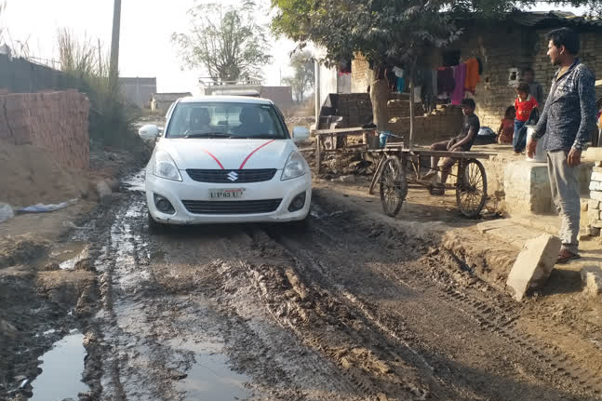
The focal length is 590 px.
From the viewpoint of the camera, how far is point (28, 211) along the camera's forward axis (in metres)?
8.29

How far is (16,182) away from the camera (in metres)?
8.86

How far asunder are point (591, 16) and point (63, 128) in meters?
13.0

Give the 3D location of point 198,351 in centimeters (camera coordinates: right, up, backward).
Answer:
(-68, -99, -389)

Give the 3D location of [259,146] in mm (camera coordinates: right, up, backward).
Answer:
(-515, 664, -7201)

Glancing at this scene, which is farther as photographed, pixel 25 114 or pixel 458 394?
pixel 25 114

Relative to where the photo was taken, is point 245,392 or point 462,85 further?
point 462,85

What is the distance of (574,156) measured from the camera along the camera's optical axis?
4745 mm

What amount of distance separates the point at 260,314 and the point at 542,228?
11.5ft

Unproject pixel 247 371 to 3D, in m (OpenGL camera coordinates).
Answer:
(-0.33, -1.04, -3.58)

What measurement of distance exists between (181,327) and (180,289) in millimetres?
861

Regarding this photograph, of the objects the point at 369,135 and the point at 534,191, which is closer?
the point at 534,191

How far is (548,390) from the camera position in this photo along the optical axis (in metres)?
3.38

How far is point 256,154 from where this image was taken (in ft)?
22.8

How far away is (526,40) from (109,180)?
10.4 meters

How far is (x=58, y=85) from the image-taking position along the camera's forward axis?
1530 cm

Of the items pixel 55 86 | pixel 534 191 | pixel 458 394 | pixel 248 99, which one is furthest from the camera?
pixel 55 86

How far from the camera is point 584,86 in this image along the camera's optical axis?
4766 mm

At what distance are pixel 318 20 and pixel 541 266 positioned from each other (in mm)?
10464

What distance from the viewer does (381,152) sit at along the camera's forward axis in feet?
28.7

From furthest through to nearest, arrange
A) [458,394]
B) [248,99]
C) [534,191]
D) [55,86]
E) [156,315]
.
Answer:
[55,86] → [248,99] → [534,191] → [156,315] → [458,394]

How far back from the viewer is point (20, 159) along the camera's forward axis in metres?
9.34

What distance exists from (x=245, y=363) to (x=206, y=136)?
14.3 feet
